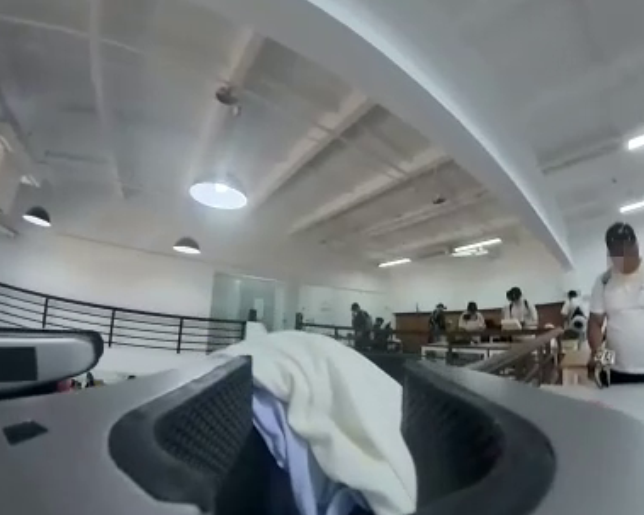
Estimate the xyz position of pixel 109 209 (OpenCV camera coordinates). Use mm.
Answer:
(-4670, -960, 4681)

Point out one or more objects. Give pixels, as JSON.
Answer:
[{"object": "person", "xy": [632, 308]}, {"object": "garment", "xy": [335, 424]}]

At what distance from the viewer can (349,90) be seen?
109.46 inches

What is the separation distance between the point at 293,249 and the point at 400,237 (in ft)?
9.97

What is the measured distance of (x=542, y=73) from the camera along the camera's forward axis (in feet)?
6.45

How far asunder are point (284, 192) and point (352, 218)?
6.019 feet

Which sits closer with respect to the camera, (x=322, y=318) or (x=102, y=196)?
(x=102, y=196)

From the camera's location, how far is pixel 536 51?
1748 mm

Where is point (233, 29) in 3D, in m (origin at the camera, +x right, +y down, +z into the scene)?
(-0.889, -2.203, 1.901)

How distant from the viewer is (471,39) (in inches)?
72.55

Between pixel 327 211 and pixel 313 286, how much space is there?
2700 millimetres

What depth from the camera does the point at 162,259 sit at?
17.828 feet

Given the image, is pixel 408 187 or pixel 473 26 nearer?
pixel 473 26

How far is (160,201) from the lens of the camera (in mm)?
5373

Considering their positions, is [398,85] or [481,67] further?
[481,67]

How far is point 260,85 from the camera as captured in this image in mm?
2725

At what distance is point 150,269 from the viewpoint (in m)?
5.27

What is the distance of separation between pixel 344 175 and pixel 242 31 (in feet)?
10.02
